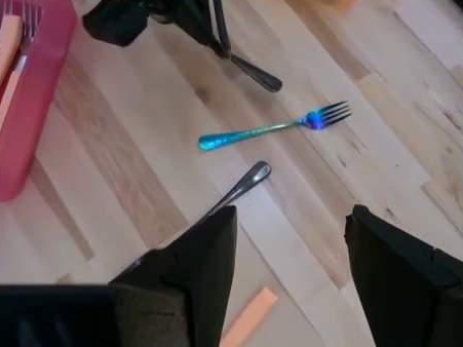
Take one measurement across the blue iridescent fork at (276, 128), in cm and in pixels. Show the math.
Physical span ≈ 18.5 cm
Edge pixels: (200, 148), (349, 111)
Apparent span = √((349 - 200)² + (148 - 111)²) = 154 px
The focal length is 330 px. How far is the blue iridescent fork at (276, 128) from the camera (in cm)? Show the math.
Depth = focal length · physical span / apparent span = 330 · 18.5 / 154 = 39.6 cm
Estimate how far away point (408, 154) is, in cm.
39.9
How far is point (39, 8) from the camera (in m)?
0.376
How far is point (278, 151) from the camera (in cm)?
37.8
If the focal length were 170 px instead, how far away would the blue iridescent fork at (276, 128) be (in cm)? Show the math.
Depth = focal length · physical span / apparent span = 170 · 18.5 / 154 = 20.4 cm
